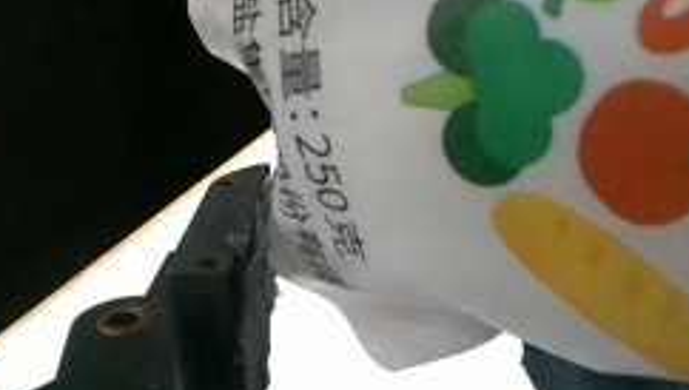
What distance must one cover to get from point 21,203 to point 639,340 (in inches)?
44.23

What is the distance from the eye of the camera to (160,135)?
119.2cm

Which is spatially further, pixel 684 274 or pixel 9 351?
pixel 9 351

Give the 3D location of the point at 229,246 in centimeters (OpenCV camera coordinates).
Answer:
(-1.6, 0.7, 8.6)

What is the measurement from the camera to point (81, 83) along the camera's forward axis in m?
1.068

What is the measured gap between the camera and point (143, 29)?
3.727 feet

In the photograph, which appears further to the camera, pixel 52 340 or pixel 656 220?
pixel 52 340

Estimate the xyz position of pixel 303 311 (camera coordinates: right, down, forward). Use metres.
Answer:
(-0.020, 0.055, 0.296)

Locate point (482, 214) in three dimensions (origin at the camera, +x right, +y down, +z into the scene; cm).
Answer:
(1.4, 0.2, 6.4)

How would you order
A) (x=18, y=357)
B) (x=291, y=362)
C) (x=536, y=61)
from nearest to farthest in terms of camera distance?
(x=536, y=61)
(x=291, y=362)
(x=18, y=357)

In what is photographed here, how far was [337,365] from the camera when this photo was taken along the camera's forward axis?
260 millimetres

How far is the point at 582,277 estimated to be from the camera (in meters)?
0.062

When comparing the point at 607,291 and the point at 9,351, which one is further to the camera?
the point at 9,351

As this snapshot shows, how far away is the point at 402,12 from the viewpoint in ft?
0.201

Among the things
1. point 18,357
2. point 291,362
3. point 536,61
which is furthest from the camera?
point 18,357

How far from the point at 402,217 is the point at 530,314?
0.68 inches

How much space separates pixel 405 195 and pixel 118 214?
45.63 inches

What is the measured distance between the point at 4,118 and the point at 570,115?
110.5 cm

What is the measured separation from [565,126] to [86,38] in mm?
1142

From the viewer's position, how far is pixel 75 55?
3.454 feet

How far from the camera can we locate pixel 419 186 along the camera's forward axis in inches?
2.62

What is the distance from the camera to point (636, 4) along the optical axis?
50 millimetres

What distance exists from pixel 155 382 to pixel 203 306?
1.6 cm
